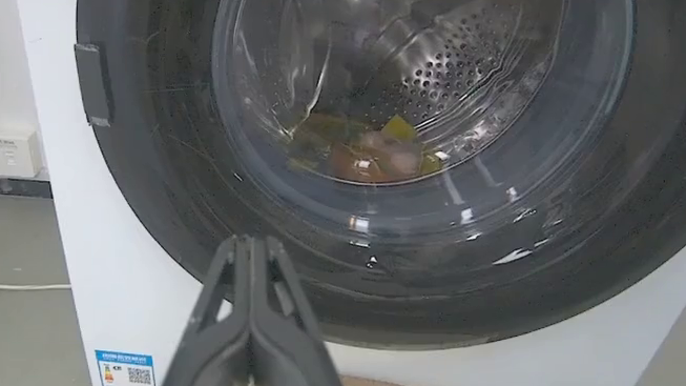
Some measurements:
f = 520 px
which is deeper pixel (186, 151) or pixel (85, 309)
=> pixel (85, 309)
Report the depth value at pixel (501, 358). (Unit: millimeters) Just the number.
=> 565
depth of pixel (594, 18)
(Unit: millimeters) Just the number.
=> 415
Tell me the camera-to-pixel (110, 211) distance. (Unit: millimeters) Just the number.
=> 462
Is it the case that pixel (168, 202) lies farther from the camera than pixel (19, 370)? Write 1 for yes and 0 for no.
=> 0
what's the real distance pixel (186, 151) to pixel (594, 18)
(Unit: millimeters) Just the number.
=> 325
